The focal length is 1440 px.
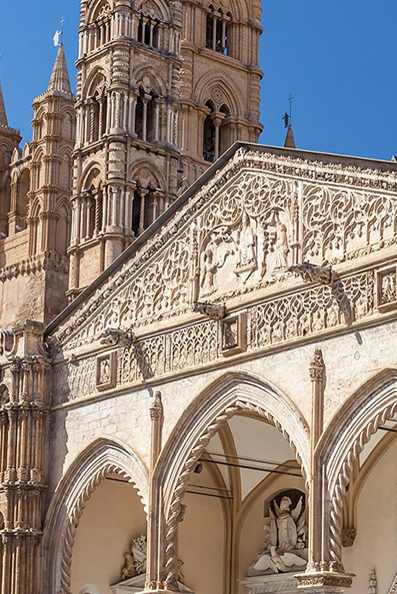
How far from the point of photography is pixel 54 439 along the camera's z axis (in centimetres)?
3249

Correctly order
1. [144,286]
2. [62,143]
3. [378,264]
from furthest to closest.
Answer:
[62,143]
[144,286]
[378,264]

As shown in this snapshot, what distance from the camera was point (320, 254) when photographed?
1031 inches

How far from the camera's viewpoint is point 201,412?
28327 millimetres

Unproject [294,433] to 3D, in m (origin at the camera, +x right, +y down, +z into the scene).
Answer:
(1.73, 2.46, 25.73)

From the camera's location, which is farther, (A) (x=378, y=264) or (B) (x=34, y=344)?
(B) (x=34, y=344)

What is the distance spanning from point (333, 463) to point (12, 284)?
130ft

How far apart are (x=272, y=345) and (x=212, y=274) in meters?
2.94

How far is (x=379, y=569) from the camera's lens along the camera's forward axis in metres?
29.6

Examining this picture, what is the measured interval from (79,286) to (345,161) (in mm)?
17477

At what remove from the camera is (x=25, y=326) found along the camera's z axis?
33.3 m

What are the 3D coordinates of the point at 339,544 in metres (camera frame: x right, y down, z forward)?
(2.43, 4.28, 24.62)

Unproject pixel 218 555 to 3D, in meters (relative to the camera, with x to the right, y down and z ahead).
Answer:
(0.48, 6.23, 34.43)

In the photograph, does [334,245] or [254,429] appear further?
[254,429]

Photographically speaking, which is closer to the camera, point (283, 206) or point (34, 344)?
point (283, 206)

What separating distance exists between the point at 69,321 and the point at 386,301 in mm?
10472

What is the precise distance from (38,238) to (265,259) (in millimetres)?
36015

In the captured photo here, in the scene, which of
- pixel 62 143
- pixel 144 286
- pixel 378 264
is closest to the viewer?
pixel 378 264

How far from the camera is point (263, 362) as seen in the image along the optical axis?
2684cm

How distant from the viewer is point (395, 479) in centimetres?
2977

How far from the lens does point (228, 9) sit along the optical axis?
49.4 meters

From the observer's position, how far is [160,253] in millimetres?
30603

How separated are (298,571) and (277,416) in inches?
306
